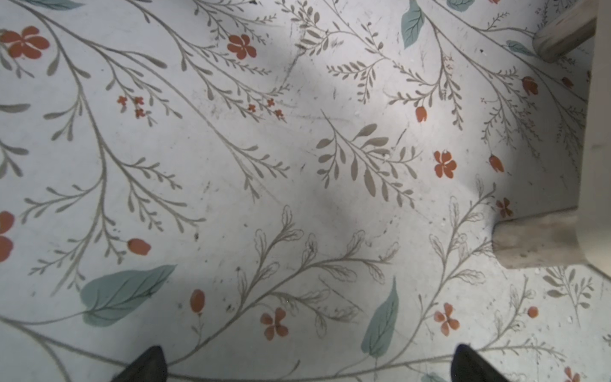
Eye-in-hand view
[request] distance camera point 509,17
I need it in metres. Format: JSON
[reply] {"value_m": 0.22}
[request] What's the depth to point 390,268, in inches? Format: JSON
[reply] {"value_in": 6}
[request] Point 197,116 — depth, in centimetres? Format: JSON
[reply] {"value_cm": 14}
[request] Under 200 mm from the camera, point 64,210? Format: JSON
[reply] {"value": true}
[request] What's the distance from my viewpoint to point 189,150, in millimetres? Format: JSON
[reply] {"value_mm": 131}
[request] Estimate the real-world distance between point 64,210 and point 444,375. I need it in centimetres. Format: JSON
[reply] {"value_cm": 18}
